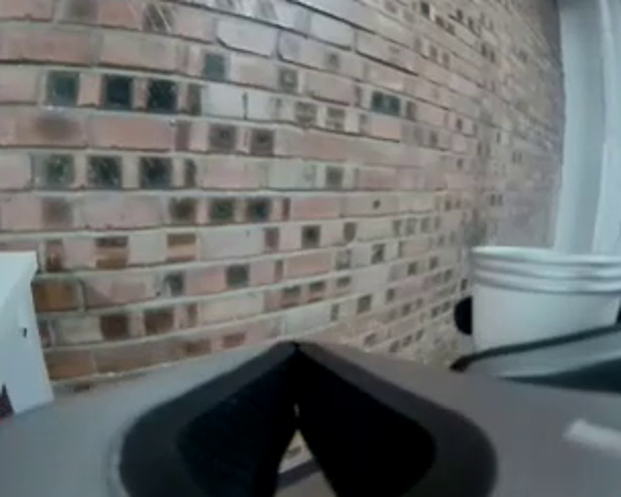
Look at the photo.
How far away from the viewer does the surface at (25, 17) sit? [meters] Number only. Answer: 0.227
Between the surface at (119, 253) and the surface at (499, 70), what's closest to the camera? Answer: surface at (119, 253)
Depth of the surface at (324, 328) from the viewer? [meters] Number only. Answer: 0.688
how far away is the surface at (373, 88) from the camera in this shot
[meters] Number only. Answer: 0.597
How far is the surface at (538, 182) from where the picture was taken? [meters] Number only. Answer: 1.433
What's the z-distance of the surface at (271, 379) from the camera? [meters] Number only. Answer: 0.096
